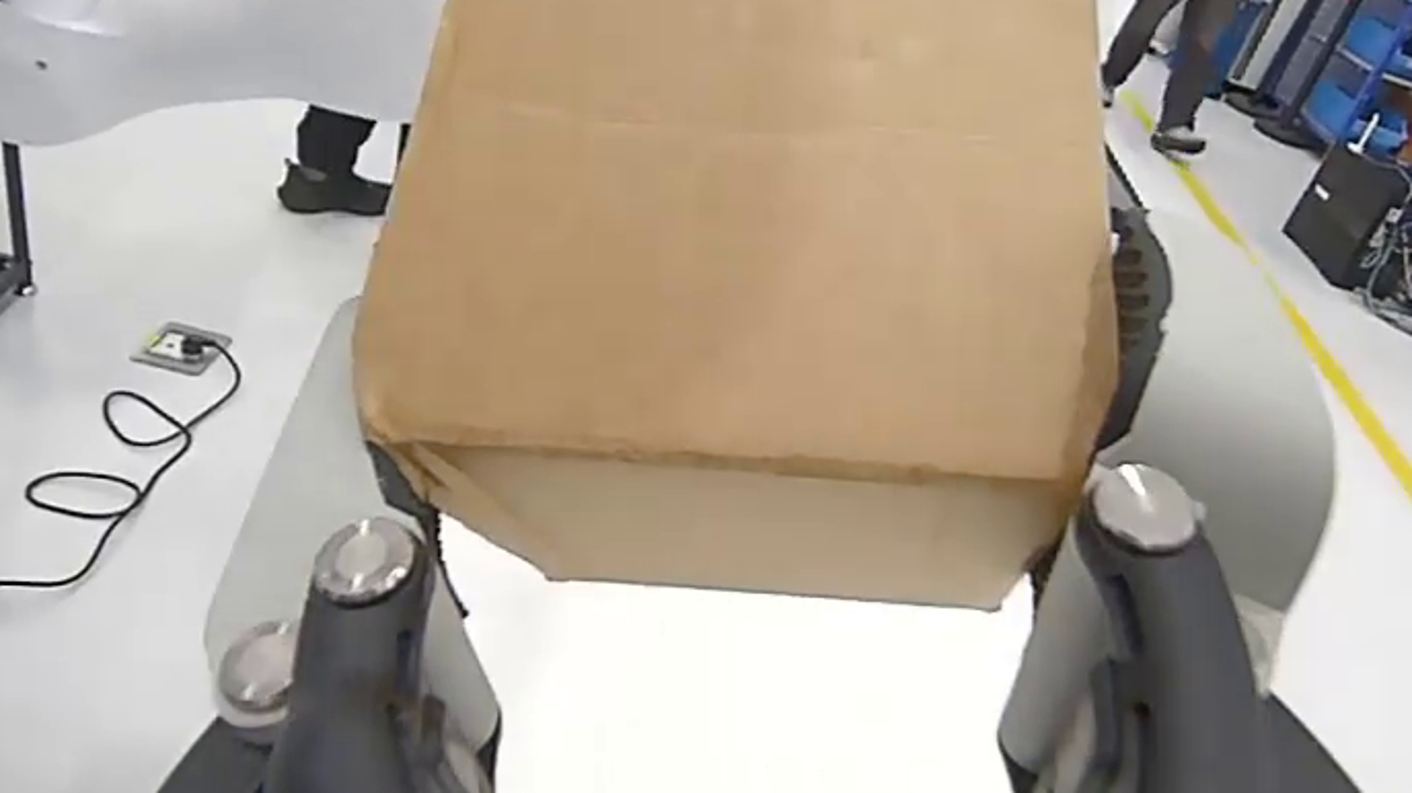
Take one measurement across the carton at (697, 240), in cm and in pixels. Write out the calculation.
True size ≈ 7.9 cm
Endpoints: (381, 234), (1109, 248)
Size in pixels = sqrt((1109 - 381)^2 + (248 - 234)^2) = 728 px
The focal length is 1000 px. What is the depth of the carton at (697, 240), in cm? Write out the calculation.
Distance from the camera = focal length * true size / size in pixels = 1000 * 7.9 / 728 = 10.9 cm
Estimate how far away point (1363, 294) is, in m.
3.449
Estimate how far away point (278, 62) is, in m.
0.507
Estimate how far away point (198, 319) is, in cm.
182.2
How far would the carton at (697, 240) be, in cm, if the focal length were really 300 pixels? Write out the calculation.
Distance from the camera = focal length * true size / size in pixels = 300 * 7.9 / 728 = 3.3 cm
